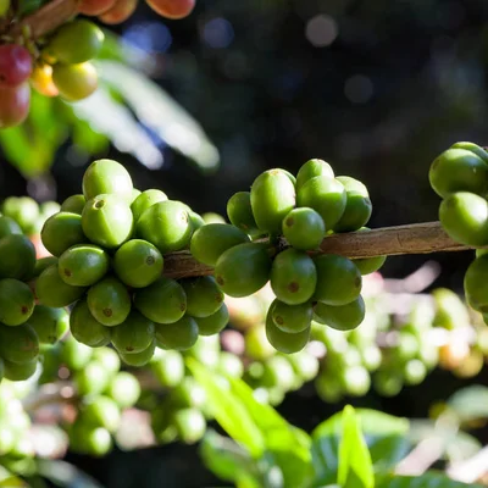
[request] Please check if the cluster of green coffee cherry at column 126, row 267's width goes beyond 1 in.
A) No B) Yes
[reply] B
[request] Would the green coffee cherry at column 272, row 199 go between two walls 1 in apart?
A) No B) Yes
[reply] B
